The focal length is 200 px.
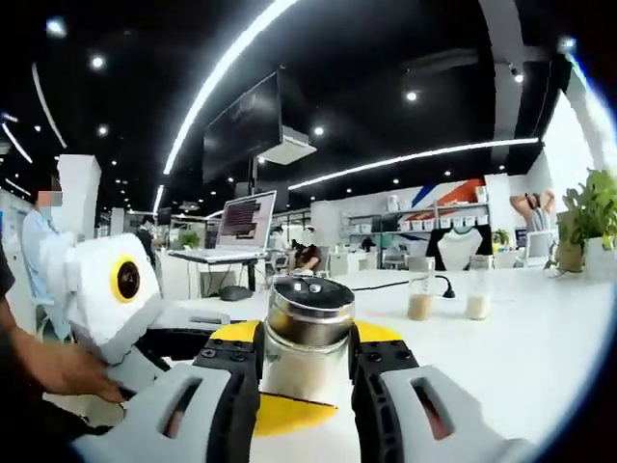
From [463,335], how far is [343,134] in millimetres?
3738

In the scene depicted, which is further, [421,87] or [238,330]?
[421,87]

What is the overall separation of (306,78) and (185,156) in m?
3.175

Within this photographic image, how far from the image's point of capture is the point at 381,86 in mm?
2095

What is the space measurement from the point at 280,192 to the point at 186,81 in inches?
82.08

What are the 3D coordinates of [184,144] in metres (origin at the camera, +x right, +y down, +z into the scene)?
(-2.459, -1.745, 3.297)

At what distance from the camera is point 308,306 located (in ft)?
0.279

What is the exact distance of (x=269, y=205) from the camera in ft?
2.500

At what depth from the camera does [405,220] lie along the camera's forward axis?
16.023ft

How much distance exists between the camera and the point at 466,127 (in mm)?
2455

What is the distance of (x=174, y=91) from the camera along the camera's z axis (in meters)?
1.888

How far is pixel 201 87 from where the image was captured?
1.562 m

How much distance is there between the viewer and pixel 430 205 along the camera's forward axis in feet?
14.510

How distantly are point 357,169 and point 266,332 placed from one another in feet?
14.522

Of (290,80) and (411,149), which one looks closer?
(290,80)

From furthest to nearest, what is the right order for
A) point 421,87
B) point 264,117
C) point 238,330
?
point 421,87 > point 264,117 > point 238,330

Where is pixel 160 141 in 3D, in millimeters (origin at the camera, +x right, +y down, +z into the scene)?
(-2892, -1772, 2969)

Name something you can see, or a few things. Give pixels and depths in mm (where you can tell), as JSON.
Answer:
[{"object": "seasoning bottle", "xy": [308, 338], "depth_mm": 83}, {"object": "white table", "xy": [540, 328]}]
